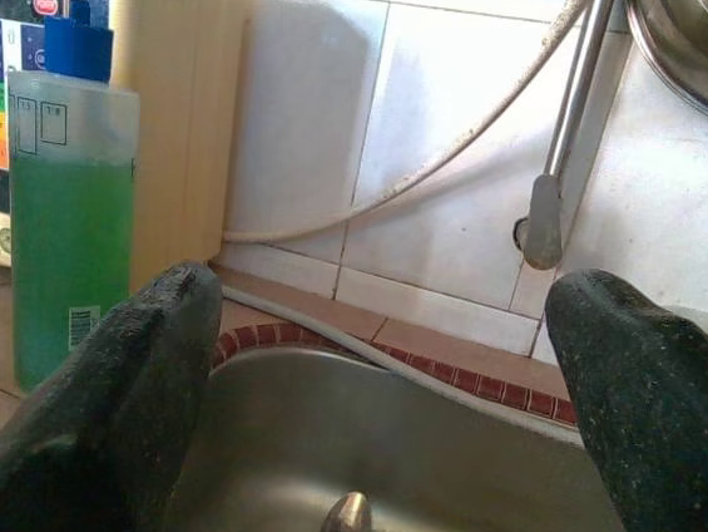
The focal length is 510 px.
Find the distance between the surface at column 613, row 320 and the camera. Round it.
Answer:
8cm.
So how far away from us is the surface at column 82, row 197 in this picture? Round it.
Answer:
24cm.
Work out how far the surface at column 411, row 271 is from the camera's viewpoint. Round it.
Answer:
47cm.
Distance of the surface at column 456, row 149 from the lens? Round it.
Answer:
39cm.
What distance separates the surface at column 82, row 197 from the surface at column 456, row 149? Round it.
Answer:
26cm.
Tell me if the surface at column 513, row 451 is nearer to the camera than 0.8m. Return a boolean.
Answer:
True
